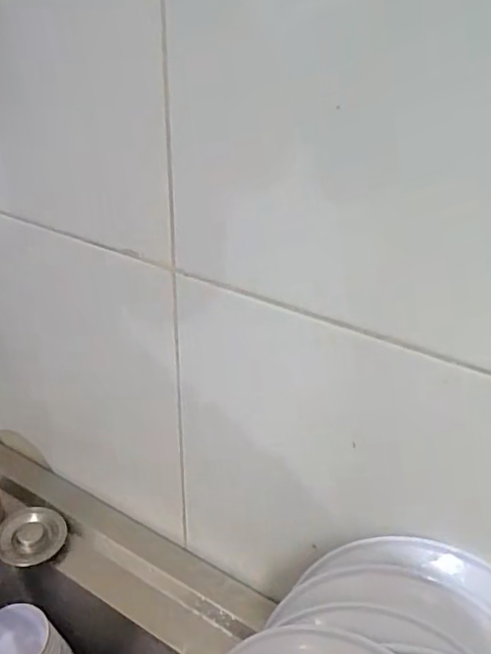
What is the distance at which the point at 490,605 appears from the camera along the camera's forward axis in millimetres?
415

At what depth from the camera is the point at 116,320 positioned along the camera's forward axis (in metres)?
0.574

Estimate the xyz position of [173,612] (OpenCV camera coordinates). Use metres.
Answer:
(-0.077, 0.308, 0.598)

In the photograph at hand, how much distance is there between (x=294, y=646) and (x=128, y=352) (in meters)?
0.315

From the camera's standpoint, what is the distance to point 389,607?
0.426m

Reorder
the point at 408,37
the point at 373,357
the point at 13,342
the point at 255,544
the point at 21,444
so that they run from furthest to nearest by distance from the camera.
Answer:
the point at 21,444
the point at 13,342
the point at 255,544
the point at 373,357
the point at 408,37

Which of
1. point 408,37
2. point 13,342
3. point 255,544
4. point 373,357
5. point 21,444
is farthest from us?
point 21,444

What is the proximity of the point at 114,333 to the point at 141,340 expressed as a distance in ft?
0.111

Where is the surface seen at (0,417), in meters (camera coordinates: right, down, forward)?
(-0.316, 0.117, 0.746)

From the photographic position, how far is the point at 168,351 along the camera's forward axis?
553 mm

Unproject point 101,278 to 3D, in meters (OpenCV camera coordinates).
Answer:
(-0.129, -0.038, 0.547)

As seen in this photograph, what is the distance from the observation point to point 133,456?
2.185 feet

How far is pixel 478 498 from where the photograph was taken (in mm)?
422

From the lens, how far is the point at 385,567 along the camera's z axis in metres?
0.450

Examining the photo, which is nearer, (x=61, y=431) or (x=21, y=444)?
(x=61, y=431)

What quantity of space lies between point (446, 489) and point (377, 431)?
6.4cm

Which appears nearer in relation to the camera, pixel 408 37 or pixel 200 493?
pixel 408 37

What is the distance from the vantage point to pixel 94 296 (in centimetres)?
57.0

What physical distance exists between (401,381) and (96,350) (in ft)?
1.074

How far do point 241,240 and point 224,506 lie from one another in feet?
0.875

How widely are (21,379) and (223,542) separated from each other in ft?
1.010

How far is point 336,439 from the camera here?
46.5cm

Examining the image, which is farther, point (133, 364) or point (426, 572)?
point (133, 364)
